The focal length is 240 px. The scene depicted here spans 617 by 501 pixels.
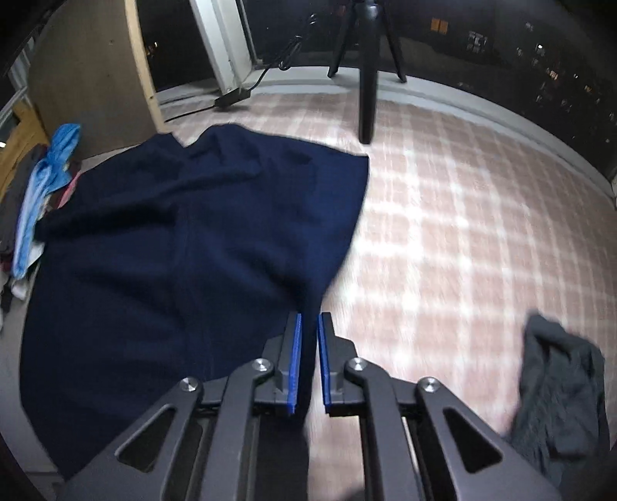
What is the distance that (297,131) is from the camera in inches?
9.24

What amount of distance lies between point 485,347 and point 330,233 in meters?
0.144

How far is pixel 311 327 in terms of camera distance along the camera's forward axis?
140 millimetres

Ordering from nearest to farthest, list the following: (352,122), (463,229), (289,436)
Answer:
(289,436) → (463,229) → (352,122)

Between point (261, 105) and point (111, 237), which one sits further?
point (261, 105)

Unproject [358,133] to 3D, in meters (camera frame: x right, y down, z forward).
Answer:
(0.054, -0.133, 0.225)

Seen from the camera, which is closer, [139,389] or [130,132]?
[139,389]

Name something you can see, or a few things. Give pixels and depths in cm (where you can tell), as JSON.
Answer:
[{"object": "pink checked cloth", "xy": [463, 216], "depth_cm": 17.1}, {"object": "tripod", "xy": [366, 77], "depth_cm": 17.5}, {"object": "grey garment", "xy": [559, 385]}]

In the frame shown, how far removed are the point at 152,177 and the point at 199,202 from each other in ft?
0.307

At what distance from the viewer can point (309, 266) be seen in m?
0.152

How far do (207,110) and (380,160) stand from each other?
280mm

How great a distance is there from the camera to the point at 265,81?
31.2 centimetres

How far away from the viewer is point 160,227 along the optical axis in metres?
0.192

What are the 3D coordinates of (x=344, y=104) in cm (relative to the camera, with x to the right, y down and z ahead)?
(4.7, -19.6, 25.4)

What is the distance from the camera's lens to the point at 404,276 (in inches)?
6.19

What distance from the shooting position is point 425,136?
21.6 centimetres

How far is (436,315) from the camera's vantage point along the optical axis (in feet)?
0.467

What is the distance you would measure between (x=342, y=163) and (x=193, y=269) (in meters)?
0.154
